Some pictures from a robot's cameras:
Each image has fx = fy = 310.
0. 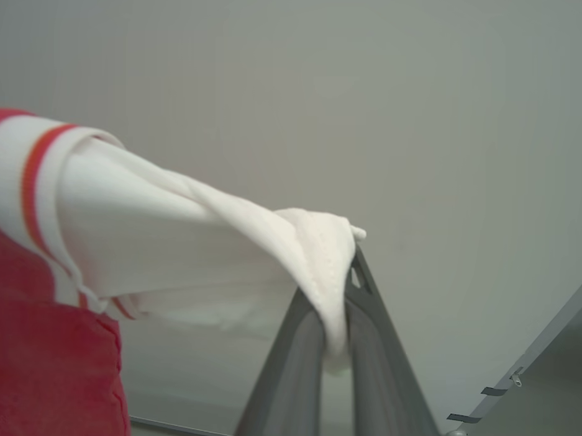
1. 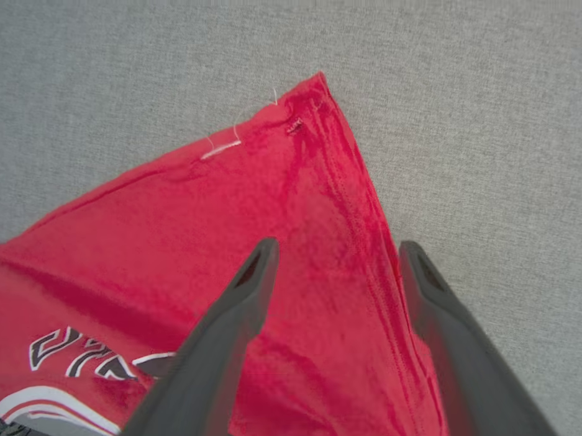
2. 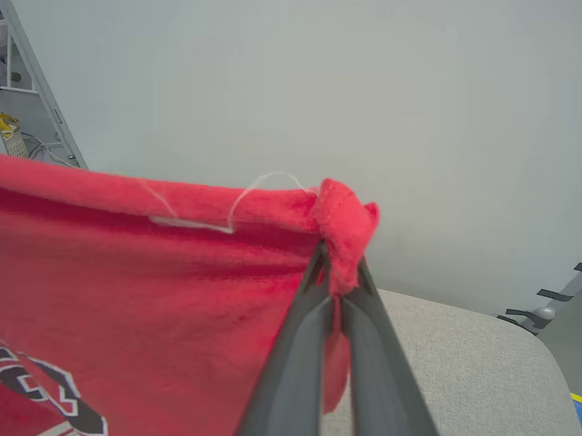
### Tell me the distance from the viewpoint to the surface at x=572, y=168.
Around 39.8 cm

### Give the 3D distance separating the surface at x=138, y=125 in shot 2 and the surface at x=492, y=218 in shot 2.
Around 72.7 cm

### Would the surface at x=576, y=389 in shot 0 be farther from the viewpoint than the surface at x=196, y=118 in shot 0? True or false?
True

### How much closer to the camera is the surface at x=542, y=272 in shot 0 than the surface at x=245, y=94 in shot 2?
19.3 cm

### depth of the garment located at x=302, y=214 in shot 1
Around 18.2 cm

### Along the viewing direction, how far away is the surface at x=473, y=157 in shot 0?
Around 30.7 cm

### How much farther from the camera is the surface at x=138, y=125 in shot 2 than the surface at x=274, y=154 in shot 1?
49.6 cm

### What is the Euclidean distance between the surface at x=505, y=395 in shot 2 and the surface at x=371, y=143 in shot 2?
Around 40.6 cm

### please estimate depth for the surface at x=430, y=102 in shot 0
Around 29.3 cm

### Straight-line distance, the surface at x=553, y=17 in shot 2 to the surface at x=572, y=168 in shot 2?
Around 21.5 cm

